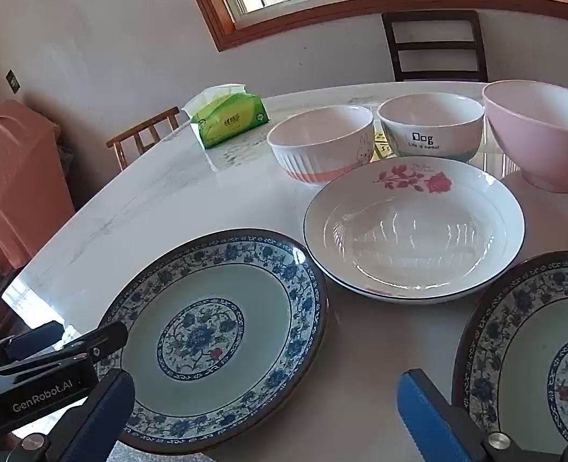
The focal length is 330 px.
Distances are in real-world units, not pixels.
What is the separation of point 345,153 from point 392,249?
103 millimetres

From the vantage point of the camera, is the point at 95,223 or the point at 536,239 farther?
the point at 95,223

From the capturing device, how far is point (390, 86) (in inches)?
23.91

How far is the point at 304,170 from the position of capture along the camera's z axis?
1.042ft

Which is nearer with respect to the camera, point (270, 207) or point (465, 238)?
point (465, 238)

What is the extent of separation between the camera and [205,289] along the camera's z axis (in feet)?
0.880

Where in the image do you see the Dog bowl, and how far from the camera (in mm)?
(430,129), 264 mm

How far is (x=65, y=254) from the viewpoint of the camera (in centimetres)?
45.9

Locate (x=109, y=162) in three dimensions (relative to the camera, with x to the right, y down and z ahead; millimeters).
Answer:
(-1176, -507, 2001)

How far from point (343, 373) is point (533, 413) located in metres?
0.118

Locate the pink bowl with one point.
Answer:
[553,140]

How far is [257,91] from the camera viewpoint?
1.348 m

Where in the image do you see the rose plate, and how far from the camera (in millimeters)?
(414,236), 253 millimeters

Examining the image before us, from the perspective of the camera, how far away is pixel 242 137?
22.82 inches

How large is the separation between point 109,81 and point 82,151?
0.722 m

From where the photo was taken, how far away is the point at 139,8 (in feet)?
3.950

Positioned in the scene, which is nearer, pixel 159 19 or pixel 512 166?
pixel 512 166

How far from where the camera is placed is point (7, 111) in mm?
1677

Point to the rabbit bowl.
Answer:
(320, 143)

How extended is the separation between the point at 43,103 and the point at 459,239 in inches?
105.45

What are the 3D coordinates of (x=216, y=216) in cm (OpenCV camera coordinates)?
(-7.7, -1.8, 37.2)
